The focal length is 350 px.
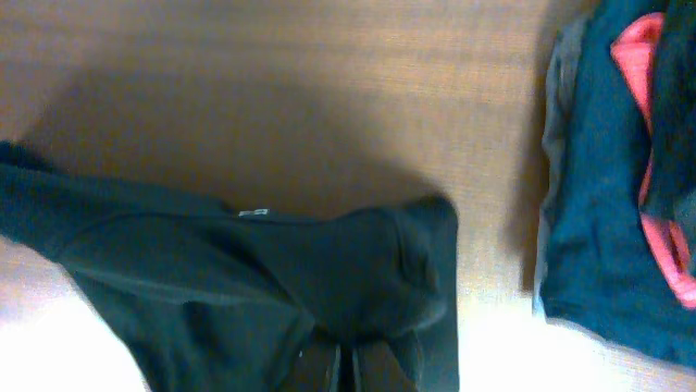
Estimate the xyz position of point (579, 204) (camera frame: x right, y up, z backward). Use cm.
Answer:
(17.9, -0.7, -26.8)

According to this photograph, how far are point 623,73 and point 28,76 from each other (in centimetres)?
63.7

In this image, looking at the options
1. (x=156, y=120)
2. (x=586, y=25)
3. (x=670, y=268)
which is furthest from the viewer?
(x=156, y=120)

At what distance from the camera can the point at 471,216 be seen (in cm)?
33.3

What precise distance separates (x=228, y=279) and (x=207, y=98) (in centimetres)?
20.6

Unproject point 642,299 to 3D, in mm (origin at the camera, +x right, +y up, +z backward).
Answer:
(212, -75, -250)

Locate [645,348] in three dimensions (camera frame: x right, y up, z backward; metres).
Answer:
(0.224, -0.115, -0.261)

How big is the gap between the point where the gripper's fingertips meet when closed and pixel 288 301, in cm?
21.7

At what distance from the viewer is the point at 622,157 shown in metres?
0.261

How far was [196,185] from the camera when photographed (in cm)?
39.0

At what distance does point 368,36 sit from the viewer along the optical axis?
0.359 meters

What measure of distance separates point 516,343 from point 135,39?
52.4 cm

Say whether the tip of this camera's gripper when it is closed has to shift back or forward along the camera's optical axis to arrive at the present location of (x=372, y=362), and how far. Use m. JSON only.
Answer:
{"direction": "back", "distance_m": 0.031}

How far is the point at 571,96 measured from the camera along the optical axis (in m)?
0.285

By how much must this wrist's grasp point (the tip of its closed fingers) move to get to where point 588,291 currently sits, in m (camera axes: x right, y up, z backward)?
(0.180, -0.036, -0.163)

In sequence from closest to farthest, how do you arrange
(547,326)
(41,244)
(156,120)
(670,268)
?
(670,268) < (547,326) < (41,244) < (156,120)

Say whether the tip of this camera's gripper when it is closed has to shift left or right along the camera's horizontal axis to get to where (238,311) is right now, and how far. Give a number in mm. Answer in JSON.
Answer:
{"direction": "left", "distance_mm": 94}

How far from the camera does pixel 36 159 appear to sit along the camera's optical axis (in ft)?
1.428

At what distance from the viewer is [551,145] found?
0.299 meters

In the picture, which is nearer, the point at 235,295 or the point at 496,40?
the point at 235,295

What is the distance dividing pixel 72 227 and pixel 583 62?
474 millimetres

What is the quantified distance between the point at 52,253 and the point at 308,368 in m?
0.389

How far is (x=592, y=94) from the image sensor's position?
27.1cm

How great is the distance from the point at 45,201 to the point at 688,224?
20.79 inches

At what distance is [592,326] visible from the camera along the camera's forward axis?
10.27 inches

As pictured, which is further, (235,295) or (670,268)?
(235,295)
